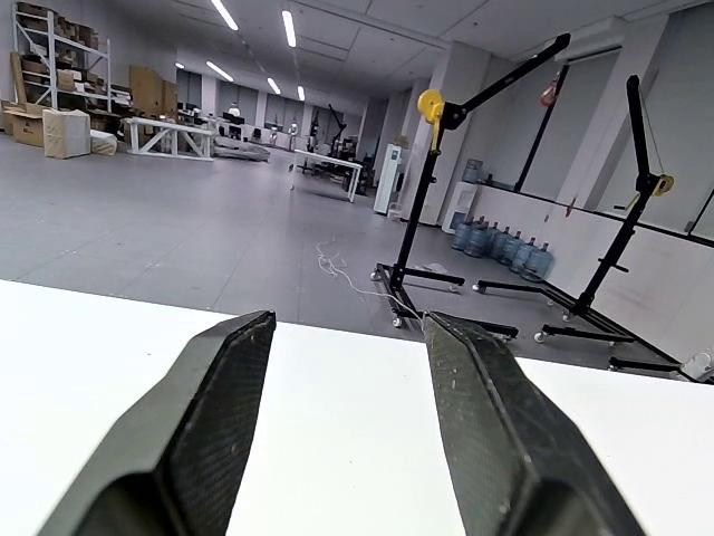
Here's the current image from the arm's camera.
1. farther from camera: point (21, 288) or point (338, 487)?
point (21, 288)
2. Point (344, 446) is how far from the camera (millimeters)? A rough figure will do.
344 millimeters
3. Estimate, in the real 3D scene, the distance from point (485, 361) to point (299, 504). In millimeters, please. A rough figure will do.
276 millimeters
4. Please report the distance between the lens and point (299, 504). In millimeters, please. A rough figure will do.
280 millimeters
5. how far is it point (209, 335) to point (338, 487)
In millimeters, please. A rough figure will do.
280 millimeters
